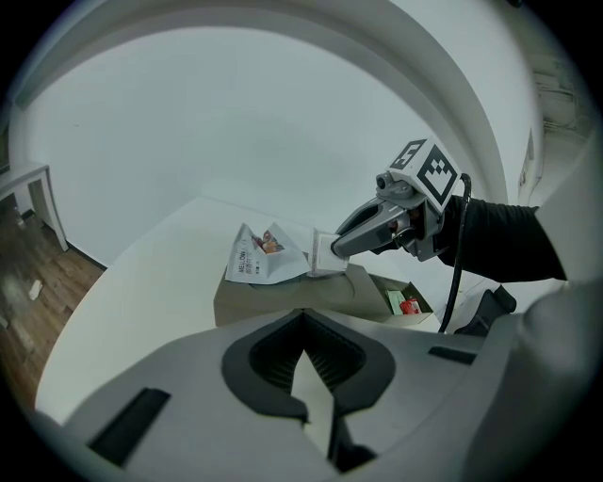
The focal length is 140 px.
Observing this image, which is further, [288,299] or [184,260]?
[184,260]

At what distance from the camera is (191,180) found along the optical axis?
373 mm

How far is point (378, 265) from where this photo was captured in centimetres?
48.8

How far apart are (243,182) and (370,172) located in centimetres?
42.5

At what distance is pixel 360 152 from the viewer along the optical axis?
1.300ft

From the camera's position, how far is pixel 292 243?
0.185 metres

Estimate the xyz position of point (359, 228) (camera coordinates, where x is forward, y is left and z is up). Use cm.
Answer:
(16.5, -7.0, 1.6)

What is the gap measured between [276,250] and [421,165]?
0.643ft

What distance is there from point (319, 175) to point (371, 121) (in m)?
0.250

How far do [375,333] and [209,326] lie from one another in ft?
0.607

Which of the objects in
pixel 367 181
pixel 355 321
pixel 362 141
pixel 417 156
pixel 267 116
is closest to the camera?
pixel 355 321

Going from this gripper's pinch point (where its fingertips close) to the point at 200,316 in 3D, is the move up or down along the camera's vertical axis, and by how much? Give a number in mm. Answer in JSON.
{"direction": "down", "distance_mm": 45}

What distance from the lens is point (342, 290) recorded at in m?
0.200

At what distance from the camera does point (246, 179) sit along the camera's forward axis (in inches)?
15.91

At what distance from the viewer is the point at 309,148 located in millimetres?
379

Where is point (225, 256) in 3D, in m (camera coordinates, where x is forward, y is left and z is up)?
(0.253, 0.145, -0.030)

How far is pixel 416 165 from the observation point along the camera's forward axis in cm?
11.2

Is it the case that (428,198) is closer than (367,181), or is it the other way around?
(428,198)

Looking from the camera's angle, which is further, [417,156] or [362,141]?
[362,141]

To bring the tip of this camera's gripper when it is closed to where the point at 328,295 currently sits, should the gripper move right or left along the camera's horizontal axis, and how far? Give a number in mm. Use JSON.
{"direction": "right", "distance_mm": 28}

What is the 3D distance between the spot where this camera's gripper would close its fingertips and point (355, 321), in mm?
39

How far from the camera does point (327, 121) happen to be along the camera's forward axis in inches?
13.41

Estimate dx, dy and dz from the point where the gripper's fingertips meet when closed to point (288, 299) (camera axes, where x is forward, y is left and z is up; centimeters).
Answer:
(4.3, 2.2, -1.3)

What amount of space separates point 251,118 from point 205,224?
1.042ft

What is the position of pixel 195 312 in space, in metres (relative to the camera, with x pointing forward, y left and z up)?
(0.150, 0.139, -0.094)

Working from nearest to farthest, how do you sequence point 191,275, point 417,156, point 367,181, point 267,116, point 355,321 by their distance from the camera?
point 355,321, point 417,156, point 191,275, point 267,116, point 367,181

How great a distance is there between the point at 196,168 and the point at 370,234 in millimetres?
507
